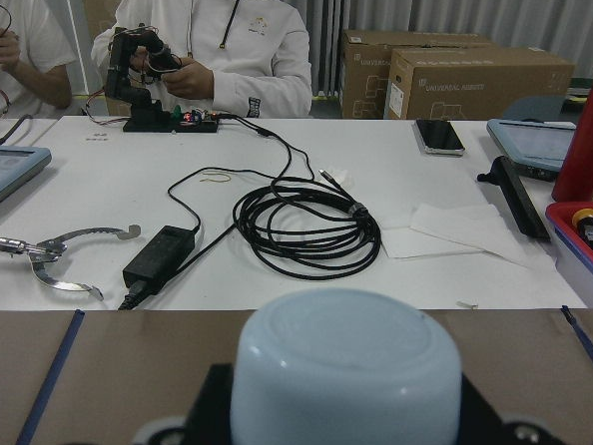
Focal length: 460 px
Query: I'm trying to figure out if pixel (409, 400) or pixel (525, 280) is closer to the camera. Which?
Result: pixel (409, 400)
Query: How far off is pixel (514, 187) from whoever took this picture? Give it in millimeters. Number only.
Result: 757
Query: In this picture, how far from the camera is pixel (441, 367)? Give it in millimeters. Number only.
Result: 110
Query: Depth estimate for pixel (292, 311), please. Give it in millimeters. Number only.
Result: 123
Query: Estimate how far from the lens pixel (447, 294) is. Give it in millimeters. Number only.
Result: 594
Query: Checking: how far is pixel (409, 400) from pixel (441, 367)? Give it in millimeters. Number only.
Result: 13
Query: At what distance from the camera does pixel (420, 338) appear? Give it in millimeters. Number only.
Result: 116
